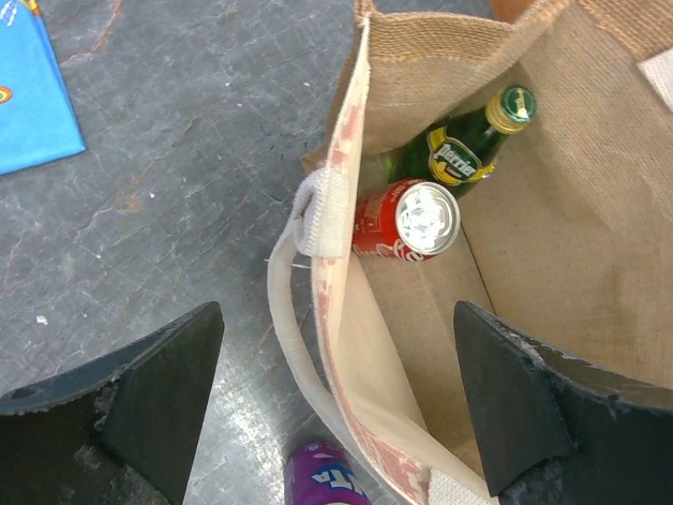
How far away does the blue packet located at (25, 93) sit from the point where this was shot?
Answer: 37.5 cm
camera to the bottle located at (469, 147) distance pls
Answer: 29.7 cm
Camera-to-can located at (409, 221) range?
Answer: 30.8 cm
